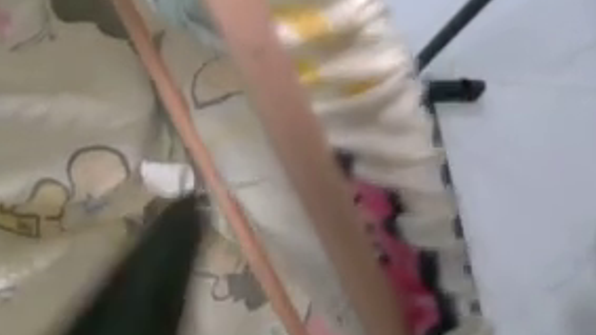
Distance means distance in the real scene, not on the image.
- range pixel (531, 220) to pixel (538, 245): 0.05 meters.
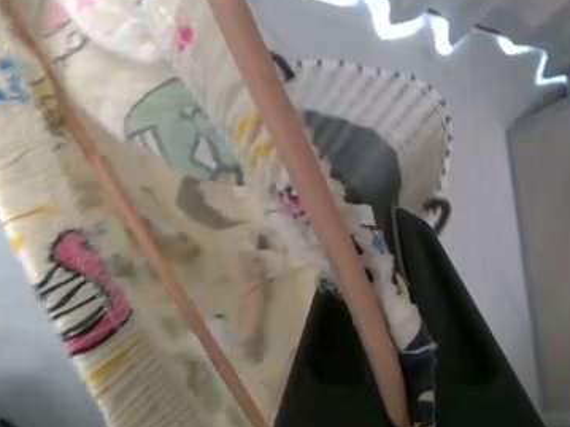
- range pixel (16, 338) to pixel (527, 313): 1.16 meters.
